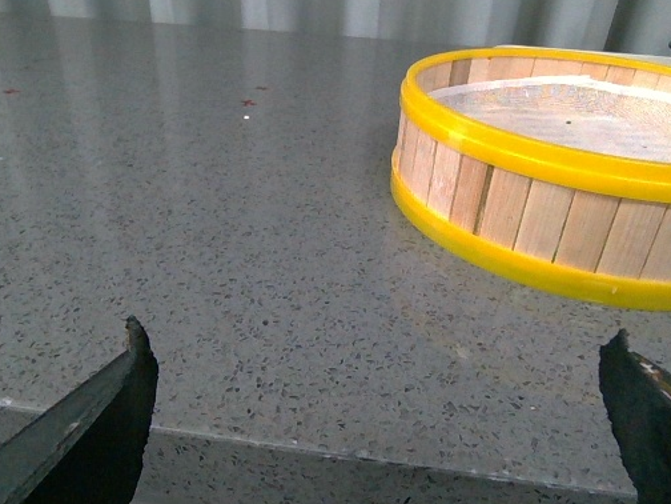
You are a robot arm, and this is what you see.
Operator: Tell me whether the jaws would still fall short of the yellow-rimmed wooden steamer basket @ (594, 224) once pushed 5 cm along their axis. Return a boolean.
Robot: true
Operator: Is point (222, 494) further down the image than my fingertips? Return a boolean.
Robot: true
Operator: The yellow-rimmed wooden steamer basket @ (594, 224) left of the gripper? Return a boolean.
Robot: false
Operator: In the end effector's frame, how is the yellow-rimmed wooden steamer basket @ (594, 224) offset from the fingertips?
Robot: 10.4 cm right, 3.2 cm down, 11.9 cm forward
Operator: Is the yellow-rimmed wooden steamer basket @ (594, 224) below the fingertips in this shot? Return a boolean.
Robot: false
